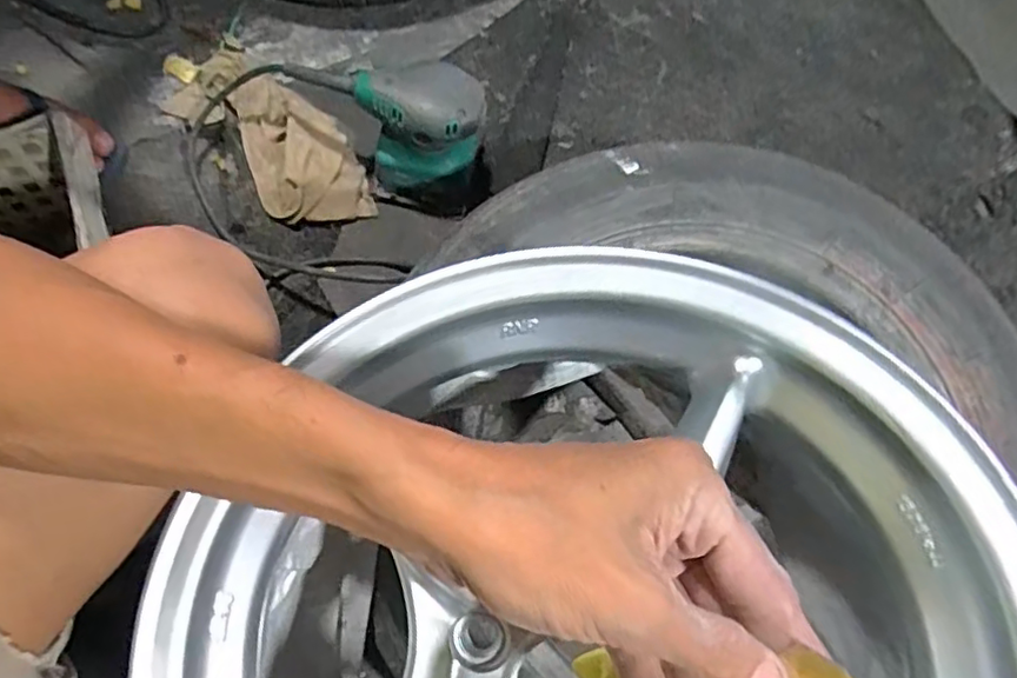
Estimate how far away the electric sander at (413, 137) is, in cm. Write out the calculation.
Opposite edges: (428, 60), (428, 211)
Physical size ≈ 14.6 cm
Size in pixels = 211 - 60 = 151 px
Focal length ≈ 700 px
Distance = focal length × physical size / size in pixels = 700 × 14.6 / 151 = 67.7 cm
